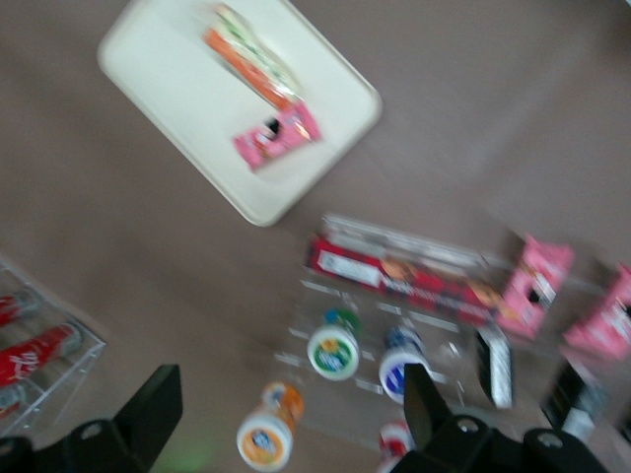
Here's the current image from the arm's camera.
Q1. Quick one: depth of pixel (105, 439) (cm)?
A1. Approx. 9.2 centimetres

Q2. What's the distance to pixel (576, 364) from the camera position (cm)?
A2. Approx. 44.2 centimetres

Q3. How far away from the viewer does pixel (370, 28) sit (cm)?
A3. Approx. 52.5 centimetres

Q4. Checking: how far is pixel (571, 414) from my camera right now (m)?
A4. Approx. 0.414 metres

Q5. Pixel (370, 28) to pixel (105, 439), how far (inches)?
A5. Approx. 22.2 inches

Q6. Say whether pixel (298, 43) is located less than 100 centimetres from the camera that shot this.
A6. Yes

